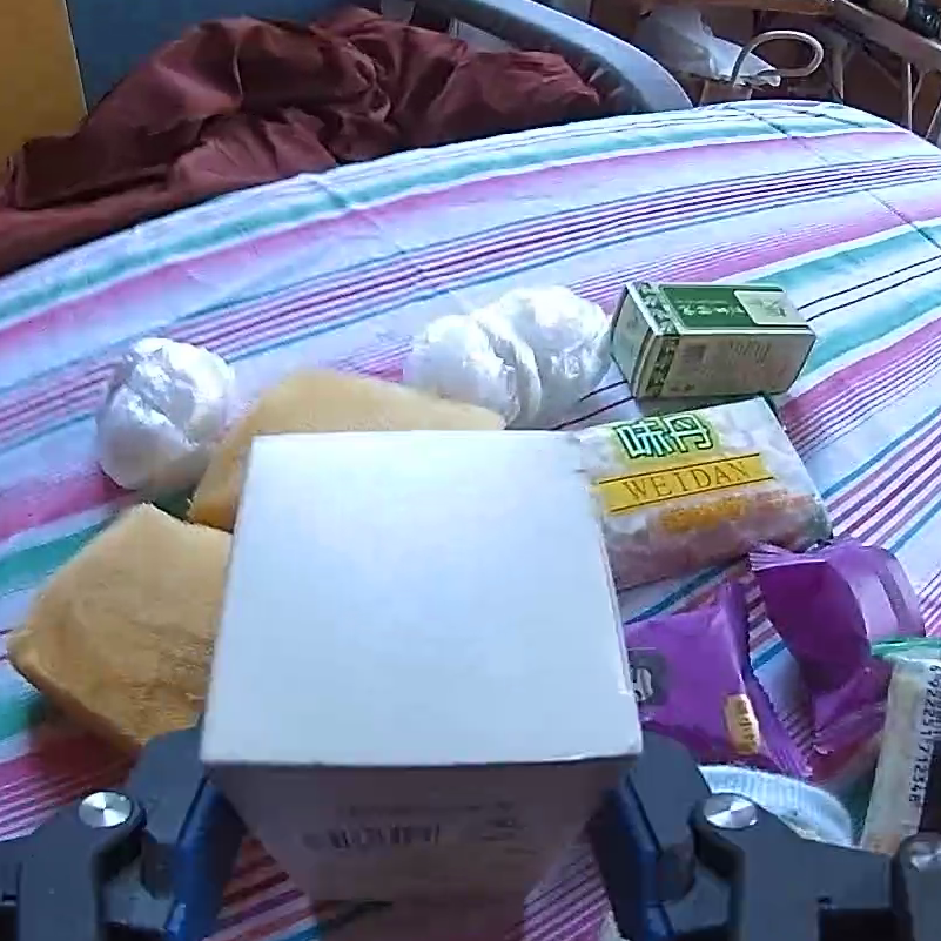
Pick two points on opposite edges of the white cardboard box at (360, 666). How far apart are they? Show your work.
Actual size ≈ 5.0 cm
Endpoints: (212, 666), (627, 666)
Apparent size = 627 - 212 = 415 px
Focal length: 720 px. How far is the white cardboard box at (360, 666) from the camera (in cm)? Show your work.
Distance = focal length · actual size / apparent size = 720 · 5.0 / 415 = 8.7 cm
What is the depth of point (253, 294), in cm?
27.6
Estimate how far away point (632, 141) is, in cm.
38.4
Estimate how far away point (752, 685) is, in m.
0.155
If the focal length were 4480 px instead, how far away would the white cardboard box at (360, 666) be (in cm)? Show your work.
Distance = focal length · actual size / apparent size = 4480 · 5.0 / 415 = 54.0 cm
